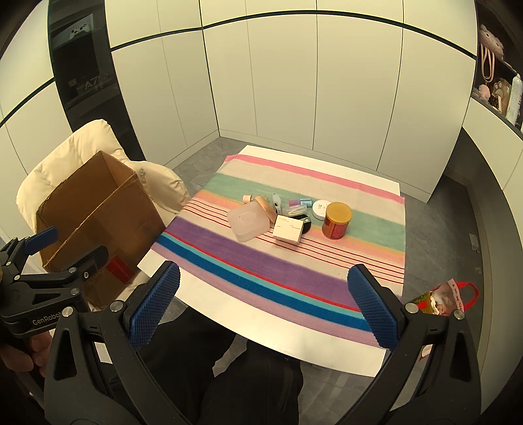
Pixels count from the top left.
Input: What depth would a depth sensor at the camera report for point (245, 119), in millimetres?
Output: 1492 millimeters
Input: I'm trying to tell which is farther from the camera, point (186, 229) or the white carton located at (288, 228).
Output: point (186, 229)
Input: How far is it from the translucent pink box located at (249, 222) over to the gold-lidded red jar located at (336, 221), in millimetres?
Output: 181 millimeters
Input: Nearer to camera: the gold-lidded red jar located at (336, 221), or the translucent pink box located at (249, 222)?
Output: the gold-lidded red jar
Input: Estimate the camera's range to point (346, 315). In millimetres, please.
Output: 298 millimeters
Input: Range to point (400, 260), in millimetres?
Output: 356 millimeters
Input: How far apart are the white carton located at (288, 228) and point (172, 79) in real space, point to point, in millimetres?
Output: 1361 millimeters
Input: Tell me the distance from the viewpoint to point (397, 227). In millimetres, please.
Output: 417 millimeters
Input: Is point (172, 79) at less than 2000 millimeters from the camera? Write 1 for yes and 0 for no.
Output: 1
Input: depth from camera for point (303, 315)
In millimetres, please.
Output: 309 millimeters
